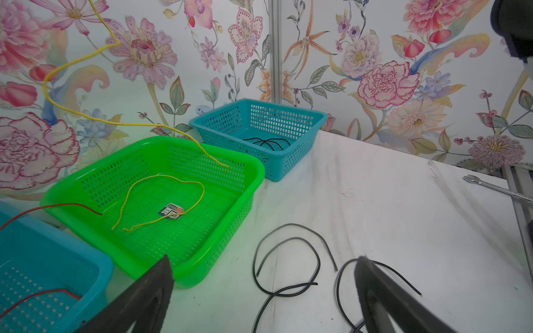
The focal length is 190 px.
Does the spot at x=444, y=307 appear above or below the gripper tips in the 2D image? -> below
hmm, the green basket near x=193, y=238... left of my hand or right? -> left
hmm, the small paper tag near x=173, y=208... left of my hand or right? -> left
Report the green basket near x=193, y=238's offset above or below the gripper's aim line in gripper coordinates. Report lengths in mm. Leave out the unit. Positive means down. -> 192
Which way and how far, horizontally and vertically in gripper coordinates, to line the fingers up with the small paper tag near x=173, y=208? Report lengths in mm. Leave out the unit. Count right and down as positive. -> -202, 186
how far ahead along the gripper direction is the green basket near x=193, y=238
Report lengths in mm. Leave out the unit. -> 192
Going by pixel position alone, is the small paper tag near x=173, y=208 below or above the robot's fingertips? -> above
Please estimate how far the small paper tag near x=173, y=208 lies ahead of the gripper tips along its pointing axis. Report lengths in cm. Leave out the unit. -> 26.5
